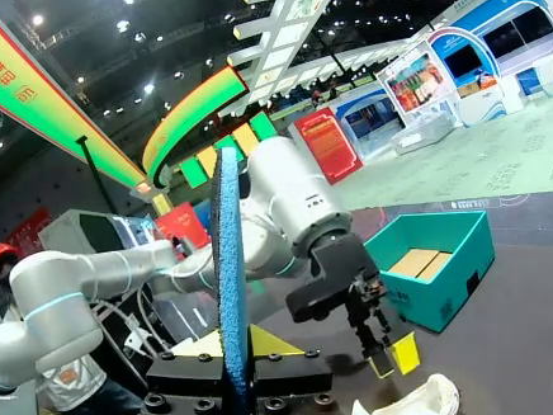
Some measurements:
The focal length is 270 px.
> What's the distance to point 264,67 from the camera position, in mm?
7839 millimeters.
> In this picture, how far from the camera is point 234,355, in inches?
3 inches.
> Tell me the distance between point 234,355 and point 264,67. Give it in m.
8.99 meters.
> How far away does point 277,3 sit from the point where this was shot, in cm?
570 centimeters.
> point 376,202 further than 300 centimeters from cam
Yes.
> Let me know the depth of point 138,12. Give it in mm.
4101 millimeters.
